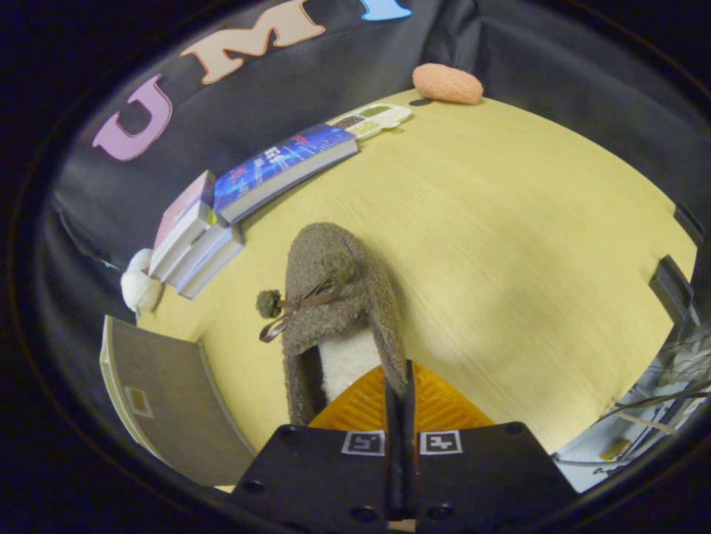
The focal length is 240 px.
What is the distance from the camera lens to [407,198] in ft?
1.022

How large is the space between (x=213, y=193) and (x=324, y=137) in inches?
10.09

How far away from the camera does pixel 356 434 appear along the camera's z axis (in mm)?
67

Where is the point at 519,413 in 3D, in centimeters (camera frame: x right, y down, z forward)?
(14.3, 15.8, 14.6)

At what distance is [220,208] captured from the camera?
365 millimetres

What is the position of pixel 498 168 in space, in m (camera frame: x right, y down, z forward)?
(0.198, -0.169, 0.282)

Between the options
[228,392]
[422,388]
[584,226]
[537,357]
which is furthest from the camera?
[228,392]

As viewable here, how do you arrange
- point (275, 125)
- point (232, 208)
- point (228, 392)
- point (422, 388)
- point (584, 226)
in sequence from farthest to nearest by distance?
point (275, 125), point (232, 208), point (228, 392), point (584, 226), point (422, 388)

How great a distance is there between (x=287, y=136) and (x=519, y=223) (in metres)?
0.754

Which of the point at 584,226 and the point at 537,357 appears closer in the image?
the point at 537,357

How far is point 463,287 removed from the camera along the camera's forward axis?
228 millimetres

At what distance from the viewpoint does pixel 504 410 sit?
0.507 ft

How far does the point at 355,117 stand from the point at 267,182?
1.059 ft

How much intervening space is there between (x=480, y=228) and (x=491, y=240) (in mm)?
22

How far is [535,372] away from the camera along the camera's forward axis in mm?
160

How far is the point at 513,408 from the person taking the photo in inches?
5.97

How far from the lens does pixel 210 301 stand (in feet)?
1.240

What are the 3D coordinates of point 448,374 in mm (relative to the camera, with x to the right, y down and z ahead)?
(82, 116, 193)

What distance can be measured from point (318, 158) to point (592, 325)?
19.18 inches

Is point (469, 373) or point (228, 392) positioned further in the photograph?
point (228, 392)

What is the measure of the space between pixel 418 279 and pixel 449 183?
0.168 meters

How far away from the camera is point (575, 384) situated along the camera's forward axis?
0.133 metres

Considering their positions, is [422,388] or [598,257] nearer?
[422,388]
